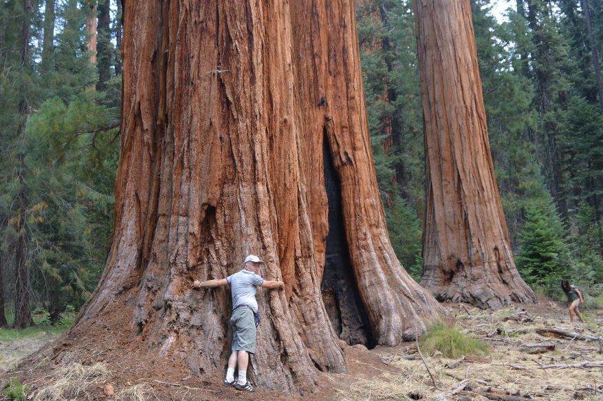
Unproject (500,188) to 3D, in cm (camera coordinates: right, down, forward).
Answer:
(681, -42, 2181)

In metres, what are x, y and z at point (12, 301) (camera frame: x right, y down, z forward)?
(-7.64, 2.68, 15.90)

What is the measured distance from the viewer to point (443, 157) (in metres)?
12.0

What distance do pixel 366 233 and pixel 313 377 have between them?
11.4 feet

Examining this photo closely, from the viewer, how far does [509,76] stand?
20453 millimetres

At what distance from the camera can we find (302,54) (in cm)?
855

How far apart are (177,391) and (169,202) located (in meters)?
1.82

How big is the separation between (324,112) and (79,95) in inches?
230

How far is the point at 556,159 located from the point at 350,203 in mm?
27211

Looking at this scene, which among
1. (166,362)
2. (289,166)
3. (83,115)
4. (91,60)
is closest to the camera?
(166,362)

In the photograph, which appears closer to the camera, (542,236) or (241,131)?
(241,131)

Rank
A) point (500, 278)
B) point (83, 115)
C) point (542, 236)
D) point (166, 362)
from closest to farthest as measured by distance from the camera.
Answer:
point (166, 362) < point (83, 115) < point (500, 278) < point (542, 236)

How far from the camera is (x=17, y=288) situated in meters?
13.7

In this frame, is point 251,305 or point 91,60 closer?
point 251,305

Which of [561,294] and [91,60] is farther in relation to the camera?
[91,60]

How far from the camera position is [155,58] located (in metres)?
6.43

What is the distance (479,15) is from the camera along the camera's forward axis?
815 inches

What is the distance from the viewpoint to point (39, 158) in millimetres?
13265

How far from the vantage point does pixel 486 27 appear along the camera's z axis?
2072cm

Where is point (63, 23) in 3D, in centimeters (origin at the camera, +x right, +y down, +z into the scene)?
(-720, -537, 1789)

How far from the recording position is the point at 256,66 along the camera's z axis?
5.68 metres

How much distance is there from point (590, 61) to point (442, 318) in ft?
113

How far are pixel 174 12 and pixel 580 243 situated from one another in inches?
664
